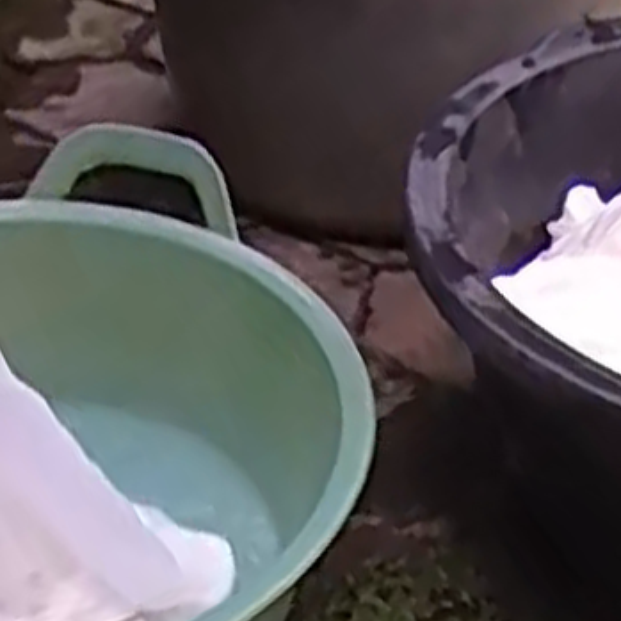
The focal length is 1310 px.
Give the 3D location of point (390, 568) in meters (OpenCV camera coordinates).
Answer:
(0.050, 0.162, 0.816)

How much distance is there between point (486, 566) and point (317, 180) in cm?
47.9

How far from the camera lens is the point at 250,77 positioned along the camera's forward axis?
3.775 feet

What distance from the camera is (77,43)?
4.612ft

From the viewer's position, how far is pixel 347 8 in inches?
42.49

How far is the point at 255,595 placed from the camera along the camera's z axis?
59.8cm

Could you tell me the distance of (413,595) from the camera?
80.3 cm

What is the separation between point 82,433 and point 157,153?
0.180 m

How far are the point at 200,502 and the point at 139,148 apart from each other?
22.4 centimetres

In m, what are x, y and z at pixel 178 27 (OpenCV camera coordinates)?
(-0.109, -0.237, 1.135)

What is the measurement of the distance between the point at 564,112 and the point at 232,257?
0.898 ft

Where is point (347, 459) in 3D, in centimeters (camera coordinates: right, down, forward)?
(1.9, 7.7, 67.5)

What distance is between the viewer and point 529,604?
78.7 cm

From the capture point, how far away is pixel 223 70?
1.150 meters

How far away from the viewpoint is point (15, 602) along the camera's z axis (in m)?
0.716

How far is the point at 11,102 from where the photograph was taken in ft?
4.183
